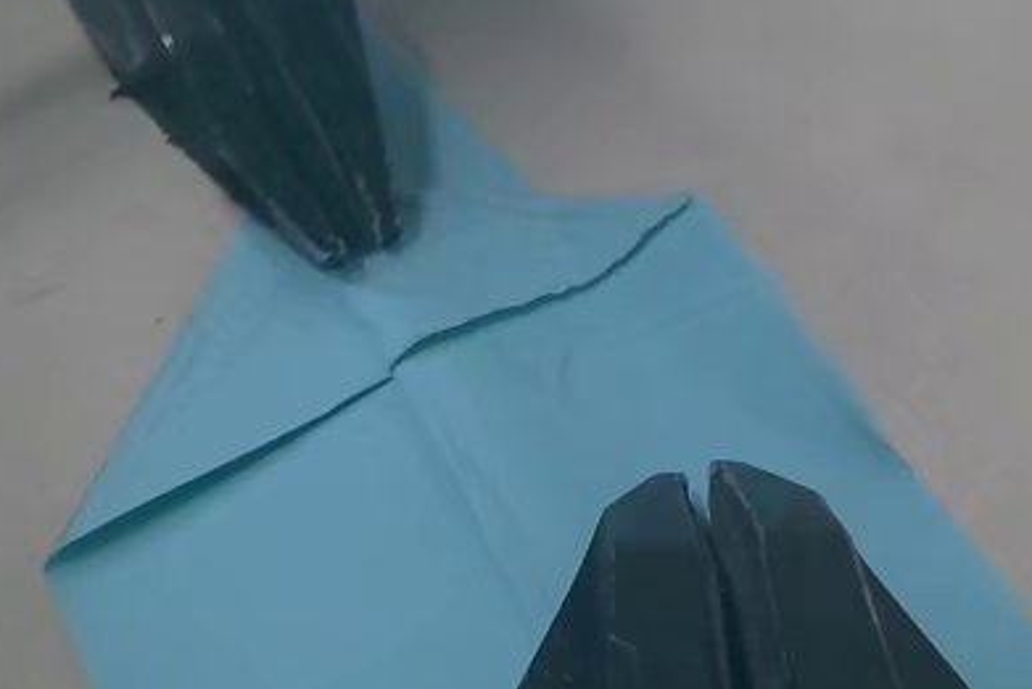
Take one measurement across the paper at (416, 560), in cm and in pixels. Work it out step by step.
True span ≈ 8.4 cm
Edge pixels: (90, 682), (854, 397)
Apparent span = √((854 − 90)² + (682 − 397)²) = 815 px
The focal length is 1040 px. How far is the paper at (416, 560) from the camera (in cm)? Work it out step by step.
Distance = focal length × true span / apparent span = 1040 × 8.4 / 815 = 10.7 cm
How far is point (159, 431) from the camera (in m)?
0.117
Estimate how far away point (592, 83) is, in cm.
14.5
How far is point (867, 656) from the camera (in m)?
0.067
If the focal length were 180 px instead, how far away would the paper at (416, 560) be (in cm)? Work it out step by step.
Distance = focal length × true span / apparent span = 180 × 8.4 / 815 = 1.9 cm
